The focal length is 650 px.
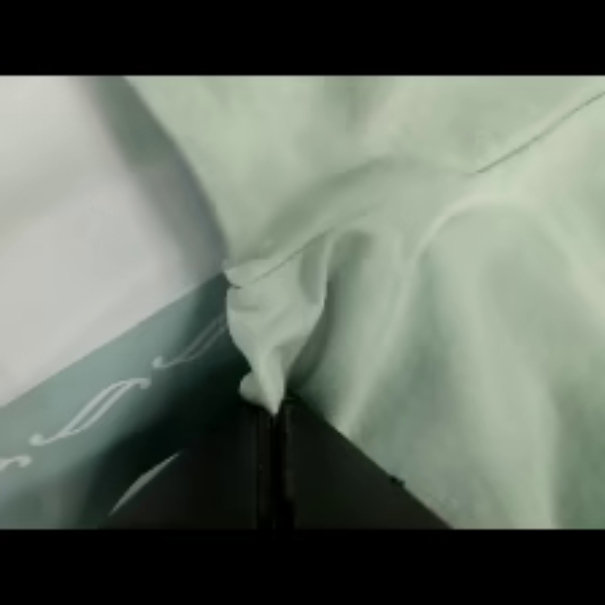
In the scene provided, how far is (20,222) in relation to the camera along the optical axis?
0.435 feet

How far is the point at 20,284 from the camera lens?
0.140m

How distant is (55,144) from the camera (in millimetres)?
128

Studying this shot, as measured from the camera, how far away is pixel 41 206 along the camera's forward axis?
0.133m

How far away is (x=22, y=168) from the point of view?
127 millimetres

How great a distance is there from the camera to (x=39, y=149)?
0.416 feet

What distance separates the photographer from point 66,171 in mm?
132
